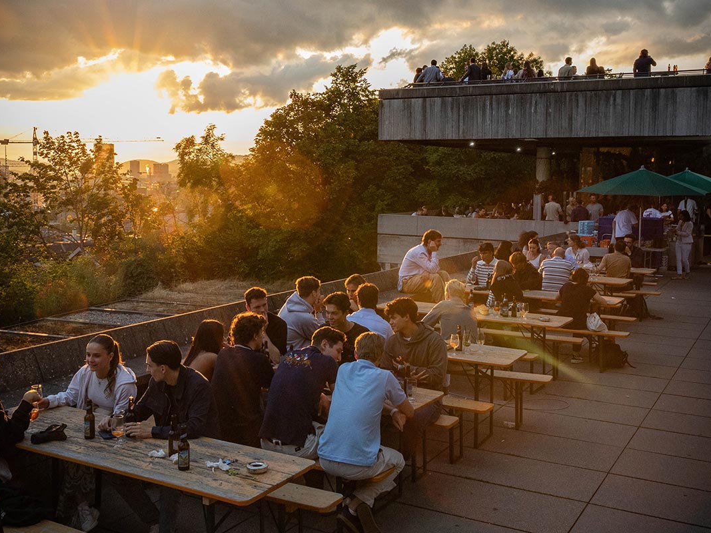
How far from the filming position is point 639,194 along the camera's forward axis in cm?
1924

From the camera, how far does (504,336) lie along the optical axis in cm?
1110

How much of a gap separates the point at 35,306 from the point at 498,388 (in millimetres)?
50947

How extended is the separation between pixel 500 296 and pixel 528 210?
2493 cm

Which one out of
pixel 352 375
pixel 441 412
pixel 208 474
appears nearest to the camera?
pixel 208 474

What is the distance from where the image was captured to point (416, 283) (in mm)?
13018

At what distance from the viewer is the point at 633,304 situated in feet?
50.4

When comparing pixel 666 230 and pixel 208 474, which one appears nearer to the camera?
pixel 208 474

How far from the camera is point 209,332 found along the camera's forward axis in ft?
22.2

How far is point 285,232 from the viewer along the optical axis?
54.4m

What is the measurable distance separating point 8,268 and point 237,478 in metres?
57.6

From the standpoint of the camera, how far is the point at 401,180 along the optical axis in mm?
52582

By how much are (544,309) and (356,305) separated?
4212 millimetres

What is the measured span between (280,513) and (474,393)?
15.8 feet

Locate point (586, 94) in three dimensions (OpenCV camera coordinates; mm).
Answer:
(9779, -7287, 31263)

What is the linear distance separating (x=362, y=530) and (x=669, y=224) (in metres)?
21.4

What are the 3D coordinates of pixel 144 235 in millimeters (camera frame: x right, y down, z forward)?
(-20674, -3043, 71637)

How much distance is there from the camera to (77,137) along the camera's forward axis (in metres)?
68.1

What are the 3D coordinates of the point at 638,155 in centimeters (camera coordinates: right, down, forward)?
(1493, -585, 3902)

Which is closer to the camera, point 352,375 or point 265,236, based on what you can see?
point 352,375

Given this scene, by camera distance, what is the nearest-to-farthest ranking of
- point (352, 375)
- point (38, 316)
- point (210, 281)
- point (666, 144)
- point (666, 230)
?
point (352, 375) → point (666, 230) → point (666, 144) → point (38, 316) → point (210, 281)

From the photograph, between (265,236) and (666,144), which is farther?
(265,236)

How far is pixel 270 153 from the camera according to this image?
2168 inches
